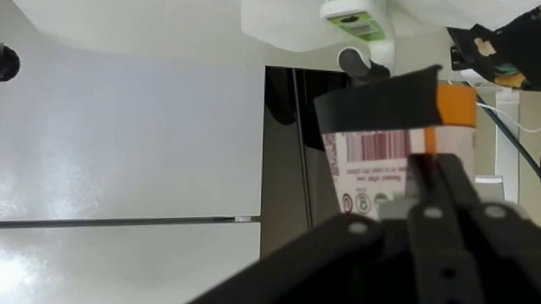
camera-to-surface at (94, 161) distance (feet):
4.1
the surface at (94, 161) / the surface at (342, 134) distance (feet):
3.8
the surface at (342, 134) compared to the surface at (228, 241), nearer:
surface at (342, 134)
the surface at (92, 82) camera distance (feet):
4.1
the surface at (456, 299) depth value (feet):
0.3
